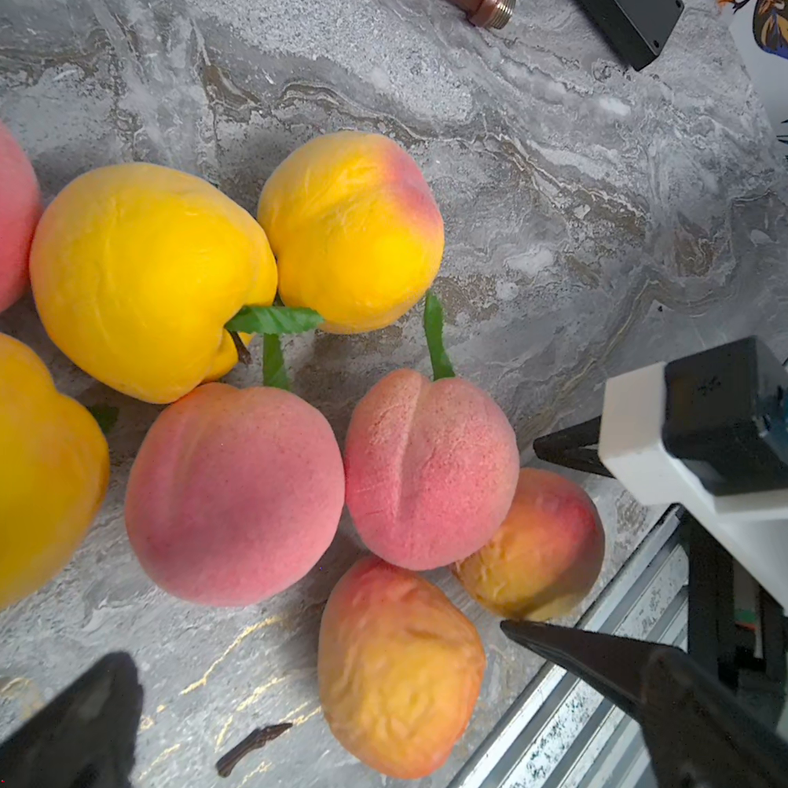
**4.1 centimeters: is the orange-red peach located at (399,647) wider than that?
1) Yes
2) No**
1)

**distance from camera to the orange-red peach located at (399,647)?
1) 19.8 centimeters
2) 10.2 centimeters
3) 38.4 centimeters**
1)

